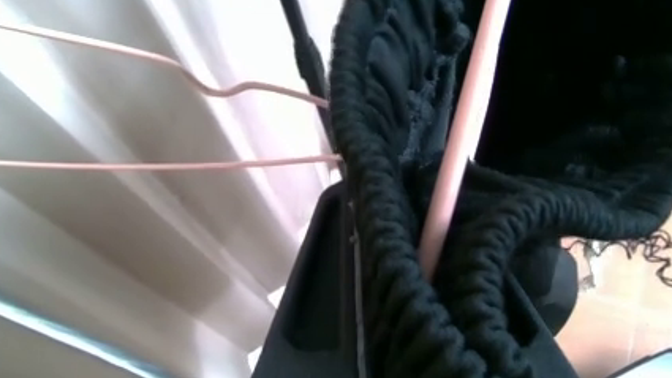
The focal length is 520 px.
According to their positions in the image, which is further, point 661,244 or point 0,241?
point 661,244

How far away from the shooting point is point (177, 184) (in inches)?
32.09

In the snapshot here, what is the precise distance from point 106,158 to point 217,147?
0.738 feet

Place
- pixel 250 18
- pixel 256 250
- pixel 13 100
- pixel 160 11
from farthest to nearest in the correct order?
pixel 256 250 > pixel 250 18 > pixel 160 11 > pixel 13 100

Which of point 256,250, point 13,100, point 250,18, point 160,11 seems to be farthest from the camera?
point 256,250

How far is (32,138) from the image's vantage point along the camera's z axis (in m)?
0.58

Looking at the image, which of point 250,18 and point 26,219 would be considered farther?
point 250,18

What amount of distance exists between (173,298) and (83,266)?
219 mm

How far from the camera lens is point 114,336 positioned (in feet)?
2.46

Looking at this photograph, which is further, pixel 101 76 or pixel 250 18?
pixel 250 18

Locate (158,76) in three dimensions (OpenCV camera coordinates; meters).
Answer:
(-0.241, -0.154, 0.725)

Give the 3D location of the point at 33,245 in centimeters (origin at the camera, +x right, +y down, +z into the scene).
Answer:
(-35.2, 6.7, 60.7)

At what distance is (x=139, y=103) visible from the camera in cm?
70.8

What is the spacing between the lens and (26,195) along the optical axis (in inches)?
23.25

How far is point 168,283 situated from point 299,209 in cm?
44.4

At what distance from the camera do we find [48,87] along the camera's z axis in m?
0.59

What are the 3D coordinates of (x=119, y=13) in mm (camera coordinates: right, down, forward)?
(-264, -215, 650)

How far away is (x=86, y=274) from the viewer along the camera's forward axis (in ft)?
2.24

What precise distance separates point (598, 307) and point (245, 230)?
34.71 inches

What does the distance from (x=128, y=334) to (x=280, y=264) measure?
469 mm

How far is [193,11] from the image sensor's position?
0.75 metres

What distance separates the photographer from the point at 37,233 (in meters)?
0.61

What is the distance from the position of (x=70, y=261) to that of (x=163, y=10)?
35.2 cm
